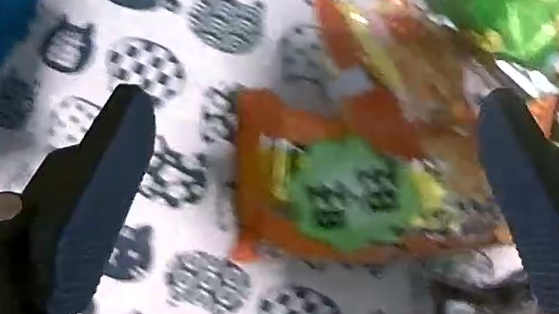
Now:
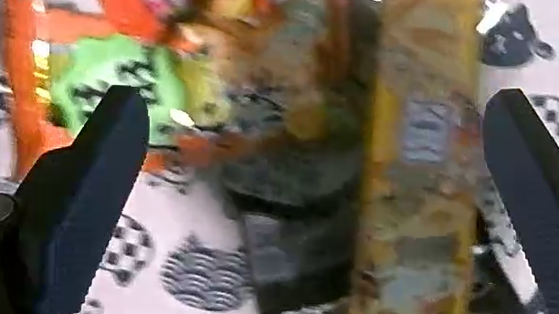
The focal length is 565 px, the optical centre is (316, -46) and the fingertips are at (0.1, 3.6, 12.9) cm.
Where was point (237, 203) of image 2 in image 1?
[436, 290]
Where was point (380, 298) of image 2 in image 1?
out of view
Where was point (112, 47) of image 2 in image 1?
[351, 153]
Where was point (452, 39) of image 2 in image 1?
out of view
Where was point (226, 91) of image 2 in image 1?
[456, 201]
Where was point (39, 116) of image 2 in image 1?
[267, 206]
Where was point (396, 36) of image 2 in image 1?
out of view
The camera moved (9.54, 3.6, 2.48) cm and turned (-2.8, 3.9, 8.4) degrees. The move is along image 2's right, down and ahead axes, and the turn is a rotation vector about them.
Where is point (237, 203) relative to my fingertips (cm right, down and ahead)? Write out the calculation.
Same point in image 1: (436, 290)
Lens distortion: too large to triangulate
Estimated depth ≈ 21.2 cm
Right of the camera ≈ -3.2 cm
Down from the camera ≈ 10.1 cm
From the fingertips = (right, down, depth) − fingertips = (-3.2, 10.1, 21.2) − (0.1, 3.6, 12.9) = (-3.3, 6.5, 8.3) cm
Between the fingers? no
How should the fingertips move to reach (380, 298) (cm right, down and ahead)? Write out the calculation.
Same point in image 1: out of view, so can't triangulate
Estimated depth ≈ 16.5 cm
Right of the camera ≈ 2.2 cm
Down from the camera ≈ 11.7 cm
From the fingertips = (right, down, depth) − fingertips = (2.2, 11.7, 16.5) − (0.1, 3.6, 12.9) = (2.1, 8.1, 3.6) cm
Between the fingers? no
